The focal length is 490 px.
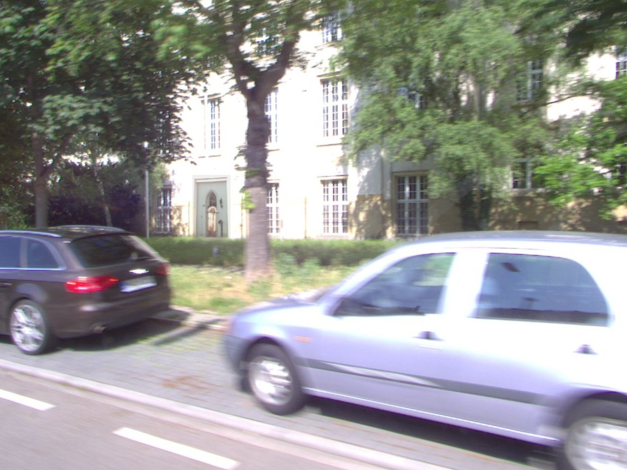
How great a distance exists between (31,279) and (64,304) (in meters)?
0.57

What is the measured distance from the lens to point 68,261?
5535 millimetres

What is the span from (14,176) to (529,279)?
77.6 ft

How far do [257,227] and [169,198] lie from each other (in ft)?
86.7

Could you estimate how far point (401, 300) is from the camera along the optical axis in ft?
13.0

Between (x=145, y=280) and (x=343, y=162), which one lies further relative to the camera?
(x=343, y=162)

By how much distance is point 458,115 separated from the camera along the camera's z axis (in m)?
20.2

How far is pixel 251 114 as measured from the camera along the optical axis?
8933mm

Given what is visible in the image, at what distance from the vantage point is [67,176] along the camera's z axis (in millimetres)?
28526

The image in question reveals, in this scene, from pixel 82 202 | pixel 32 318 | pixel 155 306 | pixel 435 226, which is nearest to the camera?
pixel 32 318

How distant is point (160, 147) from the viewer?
12.9 meters

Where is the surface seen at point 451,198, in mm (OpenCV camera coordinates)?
(5847, -1523, 21276)

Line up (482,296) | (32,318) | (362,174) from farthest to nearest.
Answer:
(362,174), (32,318), (482,296)

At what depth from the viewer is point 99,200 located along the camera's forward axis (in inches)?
1160

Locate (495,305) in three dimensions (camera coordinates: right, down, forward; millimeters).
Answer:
(1361, 505, 3785)

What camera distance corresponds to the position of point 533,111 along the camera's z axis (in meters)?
20.3

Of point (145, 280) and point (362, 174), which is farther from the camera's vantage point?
point (362, 174)

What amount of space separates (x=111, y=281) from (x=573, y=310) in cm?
473

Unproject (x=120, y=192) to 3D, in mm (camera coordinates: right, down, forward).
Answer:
(-12747, -2671, 31753)

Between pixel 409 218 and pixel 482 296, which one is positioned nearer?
pixel 482 296

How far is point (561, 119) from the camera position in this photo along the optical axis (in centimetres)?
2306

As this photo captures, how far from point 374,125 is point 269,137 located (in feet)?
44.4

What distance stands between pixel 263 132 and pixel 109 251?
352 centimetres
